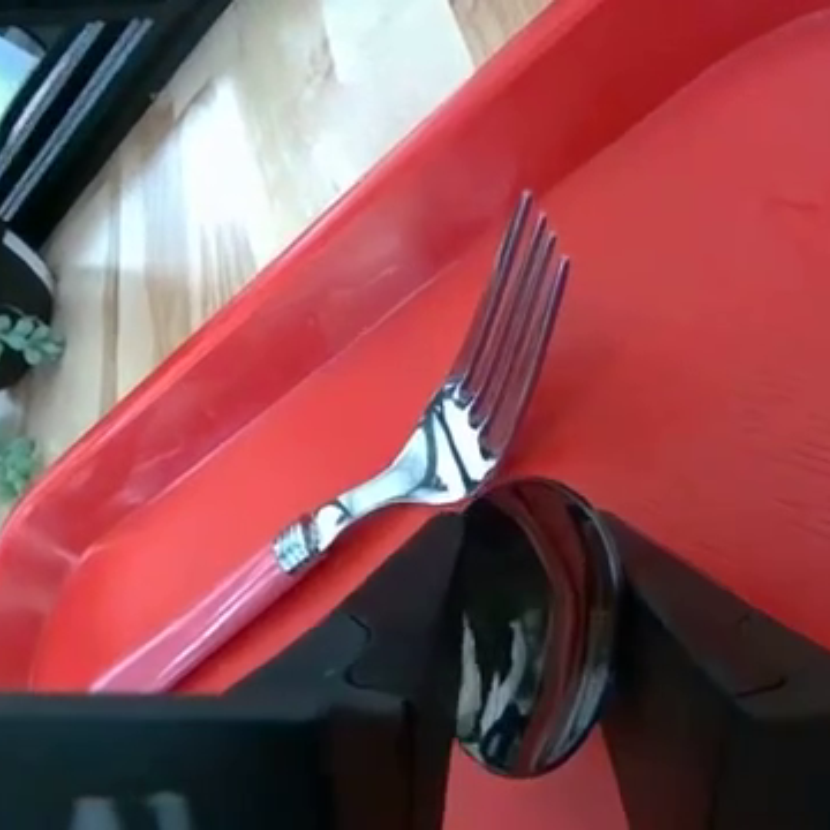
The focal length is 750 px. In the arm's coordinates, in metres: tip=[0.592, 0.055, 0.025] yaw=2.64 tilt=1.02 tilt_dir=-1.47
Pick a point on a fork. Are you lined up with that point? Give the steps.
Fork: pixel (448, 459)
Going straight down, the gripper lands at: (524, 543)
Offset right in the picture ≈ -0.031 m
Offset up in the picture ≈ 0.025 m
Picture right, in the arm's axes = (cos(yaw), sin(yaw)) = (cos(2.64), sin(2.64)) = (-0.877, 0.481)
Picture up, in the arm's axes = (-sin(yaw), cos(yaw)) = (-0.481, -0.877)
Move = offset right × picture right + offset up × picture up = -0.031 × (-0.877, 0.481) + 0.025 × (-0.481, -0.877) = (0.015, -0.037) m
Target = tip + move = (0.592, 0.055) + (0.015, -0.037) = (0.607, 0.018) m
Distance to move = √(0.015² + (-0.037)²) = 0.040 m
Lined up (within 0.02 m)? 0.040 ≥ 0.02, so no
